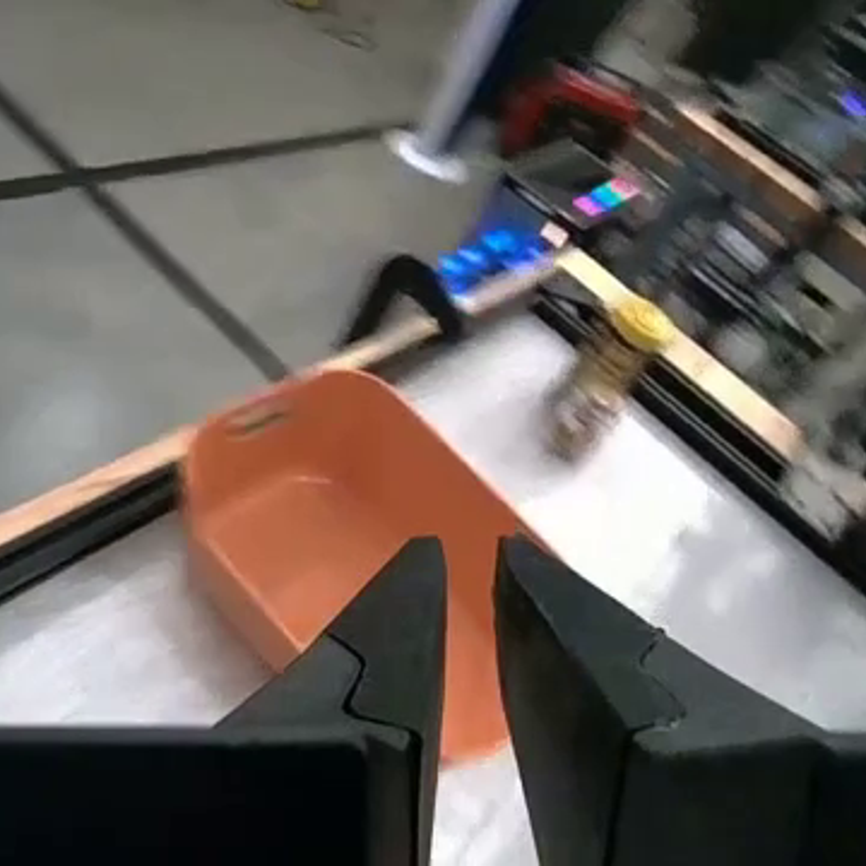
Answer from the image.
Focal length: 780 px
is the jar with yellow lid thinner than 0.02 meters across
No

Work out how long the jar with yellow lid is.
~0.134 meters

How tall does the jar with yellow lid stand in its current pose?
~0.105 meters

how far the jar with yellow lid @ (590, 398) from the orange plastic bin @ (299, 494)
~0.245 meters

